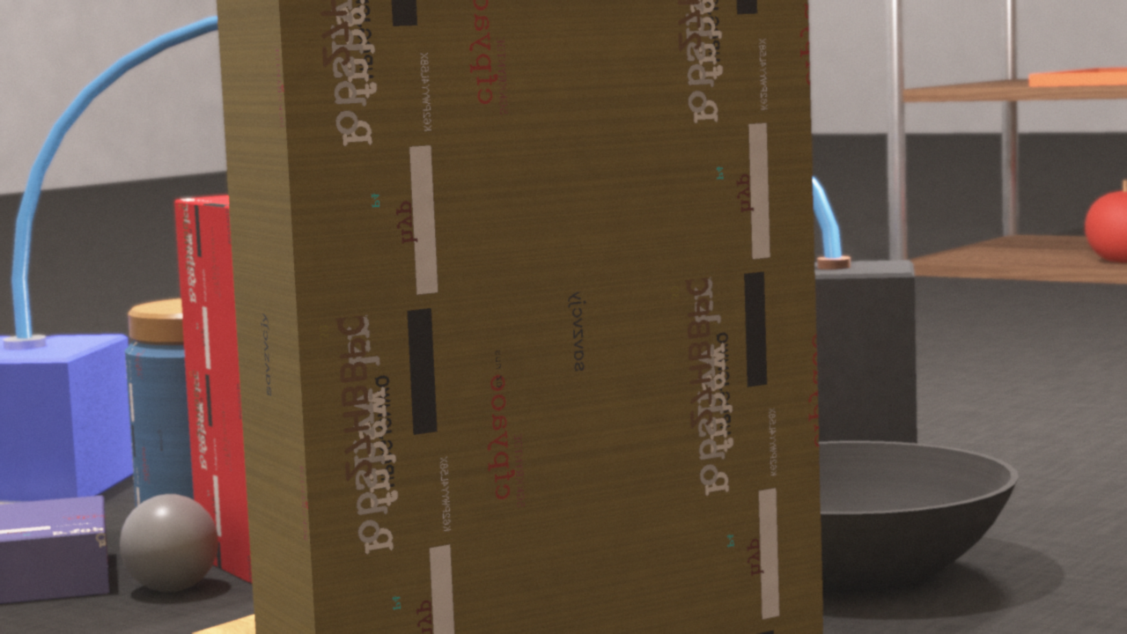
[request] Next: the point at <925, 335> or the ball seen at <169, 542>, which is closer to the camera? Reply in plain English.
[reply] The ball seen at <169, 542> sits closer.
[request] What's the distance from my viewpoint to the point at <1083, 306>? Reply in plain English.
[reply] Depth: 167.0 centimetres.
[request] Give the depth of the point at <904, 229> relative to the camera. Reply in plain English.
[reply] About 192.4 centimetres.
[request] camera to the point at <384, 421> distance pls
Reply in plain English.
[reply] I'd say 61.9 centimetres.
